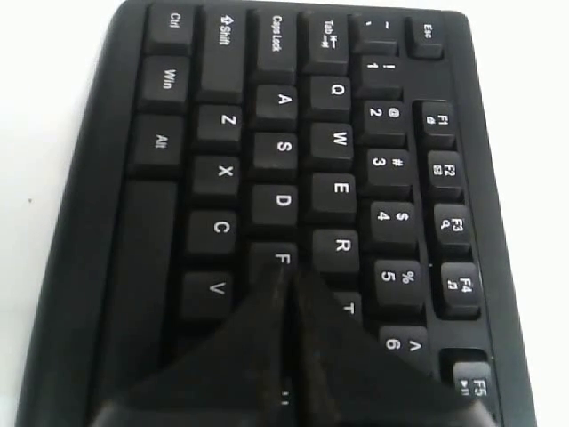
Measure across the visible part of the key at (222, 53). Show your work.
True size: about 1.5 cm
Opposite edges: (201, 52), (243, 55)
Size in pixels = sqrt((243 - 201)^2 + (55 - 52)^2) = 42 px
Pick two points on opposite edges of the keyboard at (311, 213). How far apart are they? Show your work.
True size: about 14.2 cm
Opposite edges: (60, 213), (500, 213)
Size in pixels = 500 - 60 = 440 px
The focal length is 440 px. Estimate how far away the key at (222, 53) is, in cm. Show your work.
Depth = focal length * true size / size in pixels = 440 * 1.5 / 42 = 15.7 cm
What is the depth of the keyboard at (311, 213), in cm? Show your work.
Depth = focal length * true size / size in pixels = 440 * 14.2 / 440 = 14.2 cm
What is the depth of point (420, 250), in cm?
13.9
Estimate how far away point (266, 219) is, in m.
0.136
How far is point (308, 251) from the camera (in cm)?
13.4
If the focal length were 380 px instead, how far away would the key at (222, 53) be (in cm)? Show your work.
Depth = focal length * true size / size in pixels = 380 * 1.5 / 42 = 13.6 cm
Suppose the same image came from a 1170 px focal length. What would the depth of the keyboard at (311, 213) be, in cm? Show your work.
Depth = focal length * true size / size in pixels = 1170 * 14.2 / 440 = 37.8 cm
